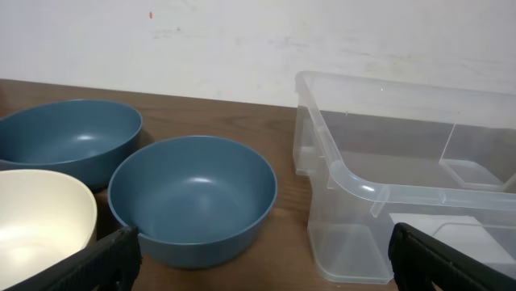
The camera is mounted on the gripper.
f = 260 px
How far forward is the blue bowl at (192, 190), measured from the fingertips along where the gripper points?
Around 211 millimetres to go.
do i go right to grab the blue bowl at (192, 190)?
No.
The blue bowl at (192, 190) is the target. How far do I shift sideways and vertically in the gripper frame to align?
Shift 89 millimetres to the left and 130 millimetres down.
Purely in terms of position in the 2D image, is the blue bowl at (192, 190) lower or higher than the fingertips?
The blue bowl at (192, 190) is higher in the 2D image.
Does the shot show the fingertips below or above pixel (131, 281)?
In the shot, the fingertips are above pixel (131, 281).
